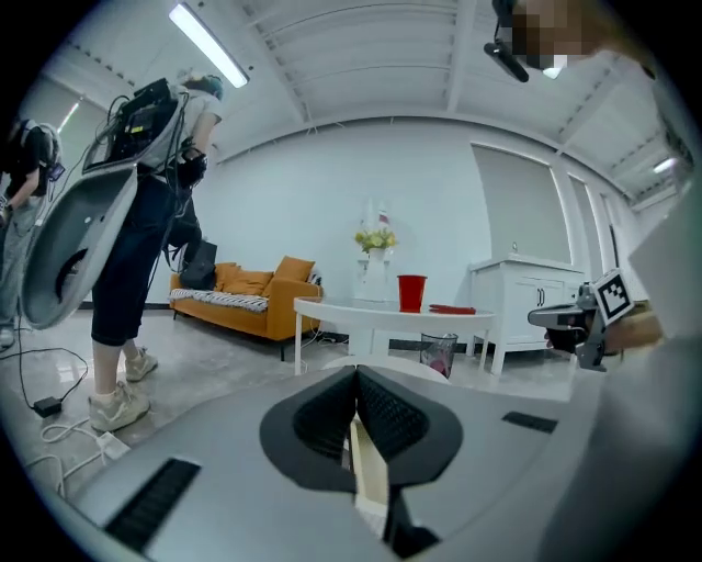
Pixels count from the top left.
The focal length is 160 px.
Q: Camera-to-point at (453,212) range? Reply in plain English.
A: That's 4.6 ft.
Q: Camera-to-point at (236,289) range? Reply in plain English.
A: That's 4.9 ft.
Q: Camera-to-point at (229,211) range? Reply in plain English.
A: That's 6.7 ft.
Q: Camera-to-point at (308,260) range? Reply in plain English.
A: That's 5.5 ft.
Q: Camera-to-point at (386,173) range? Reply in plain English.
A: That's 5.2 ft.
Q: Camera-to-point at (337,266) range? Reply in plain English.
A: That's 5.3 ft.
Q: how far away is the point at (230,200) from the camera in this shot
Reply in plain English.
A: 6.8 ft.
